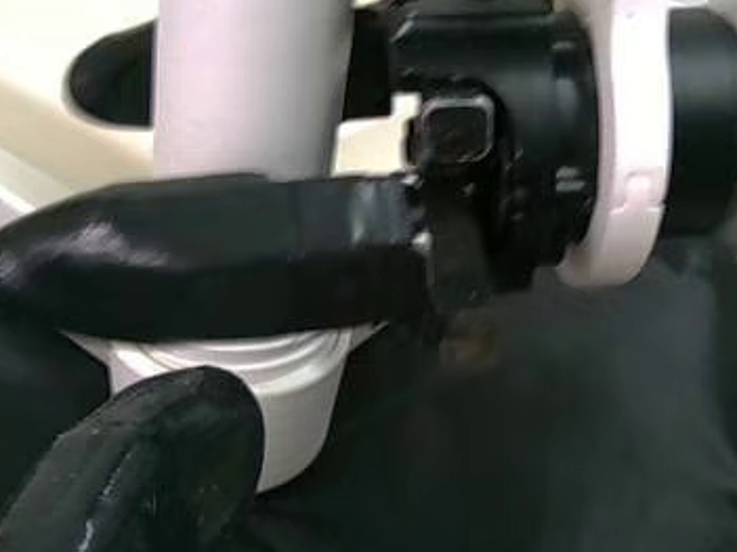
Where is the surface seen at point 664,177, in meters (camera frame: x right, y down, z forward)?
(0.052, -0.017, 0.144)

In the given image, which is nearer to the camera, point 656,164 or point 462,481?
point 656,164

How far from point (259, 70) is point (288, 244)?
0.036m

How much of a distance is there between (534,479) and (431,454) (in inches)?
1.22

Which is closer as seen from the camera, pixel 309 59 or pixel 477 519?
pixel 309 59

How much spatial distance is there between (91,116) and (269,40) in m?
0.078

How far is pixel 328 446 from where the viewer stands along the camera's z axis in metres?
0.235

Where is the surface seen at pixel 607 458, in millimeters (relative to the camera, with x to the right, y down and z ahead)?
(73, 56, 253)

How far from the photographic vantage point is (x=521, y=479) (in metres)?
0.241

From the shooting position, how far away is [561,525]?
0.229 meters

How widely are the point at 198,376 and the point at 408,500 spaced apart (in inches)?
5.72

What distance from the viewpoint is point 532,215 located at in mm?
147

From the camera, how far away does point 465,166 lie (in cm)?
14.7

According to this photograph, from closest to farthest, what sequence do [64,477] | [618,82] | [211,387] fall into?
[64,477] → [211,387] → [618,82]

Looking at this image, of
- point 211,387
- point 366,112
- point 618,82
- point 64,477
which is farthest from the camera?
point 366,112

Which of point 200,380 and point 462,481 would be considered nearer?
point 200,380

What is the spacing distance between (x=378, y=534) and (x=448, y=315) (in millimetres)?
87

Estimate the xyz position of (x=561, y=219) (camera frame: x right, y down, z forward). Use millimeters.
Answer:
(34, -10, 148)

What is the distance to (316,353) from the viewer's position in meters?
0.186

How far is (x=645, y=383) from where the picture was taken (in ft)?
0.935

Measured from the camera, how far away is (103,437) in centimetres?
7.7

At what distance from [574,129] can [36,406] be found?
15.2 cm

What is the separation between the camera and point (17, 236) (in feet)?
0.481
